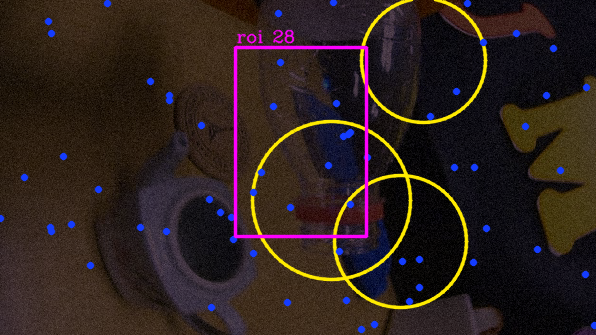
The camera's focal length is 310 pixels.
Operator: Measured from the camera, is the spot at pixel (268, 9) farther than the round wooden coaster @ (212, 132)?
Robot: No.
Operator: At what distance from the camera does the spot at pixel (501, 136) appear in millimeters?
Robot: ~488 millimetres.
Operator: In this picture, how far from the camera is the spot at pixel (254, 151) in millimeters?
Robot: ~325 millimetres.
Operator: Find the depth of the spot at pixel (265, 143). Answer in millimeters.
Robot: ~354 millimetres.
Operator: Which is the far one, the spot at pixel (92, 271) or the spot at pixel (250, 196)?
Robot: The spot at pixel (250, 196).
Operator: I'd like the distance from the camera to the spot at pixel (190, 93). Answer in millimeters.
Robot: ~252 millimetres.
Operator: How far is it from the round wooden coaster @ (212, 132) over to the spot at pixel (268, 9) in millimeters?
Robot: ~193 millimetres.
